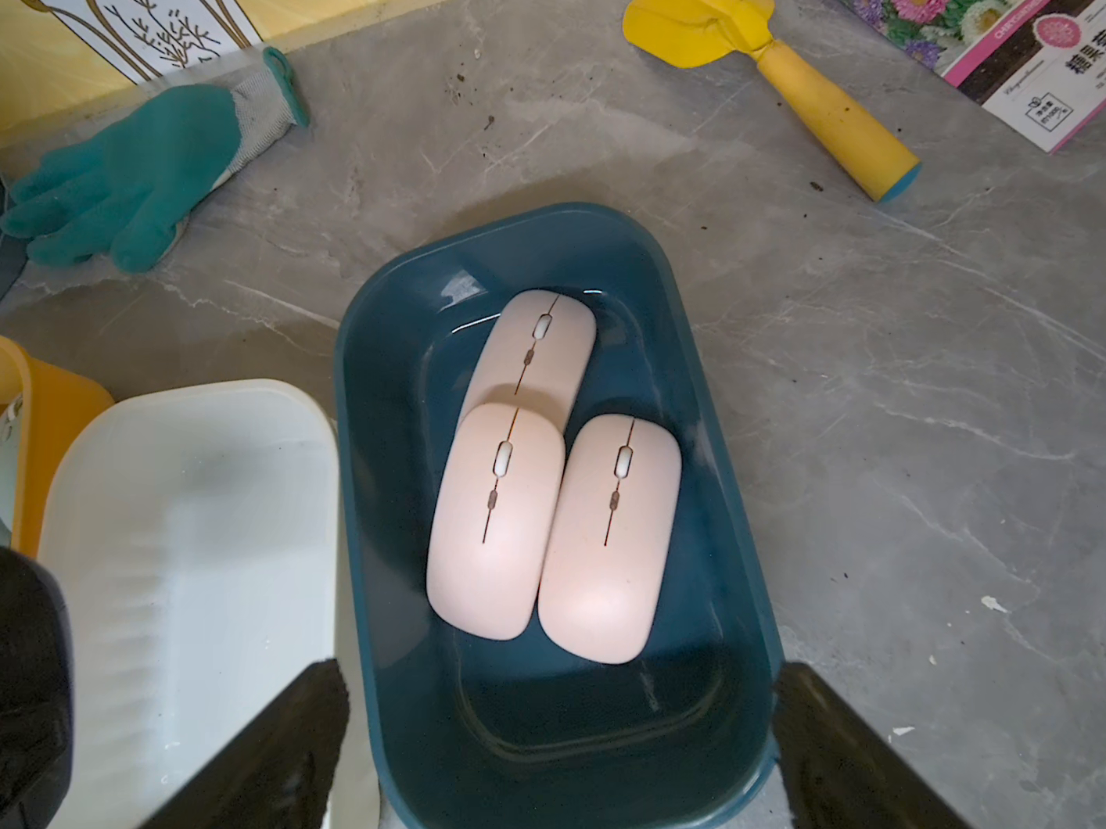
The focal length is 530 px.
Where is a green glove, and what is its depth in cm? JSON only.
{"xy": [138, 171], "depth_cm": 36.9}
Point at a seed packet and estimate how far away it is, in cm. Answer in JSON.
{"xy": [1006, 25], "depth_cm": 29.8}
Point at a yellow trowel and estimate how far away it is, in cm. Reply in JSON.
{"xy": [825, 104], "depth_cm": 28.2}
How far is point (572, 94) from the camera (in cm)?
34.5
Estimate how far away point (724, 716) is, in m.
0.24
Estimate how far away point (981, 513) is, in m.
0.25
